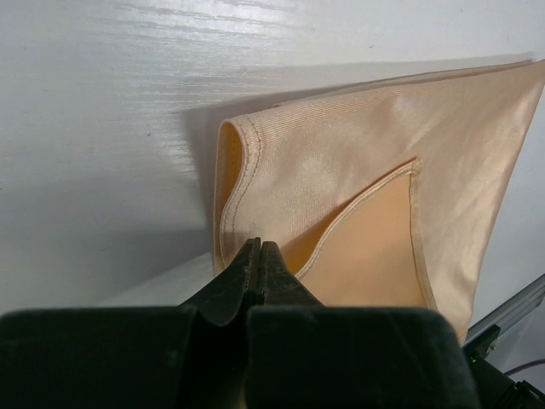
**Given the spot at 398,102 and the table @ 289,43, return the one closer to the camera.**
the table @ 289,43

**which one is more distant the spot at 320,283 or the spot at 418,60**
the spot at 320,283

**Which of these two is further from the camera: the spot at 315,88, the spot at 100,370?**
the spot at 315,88

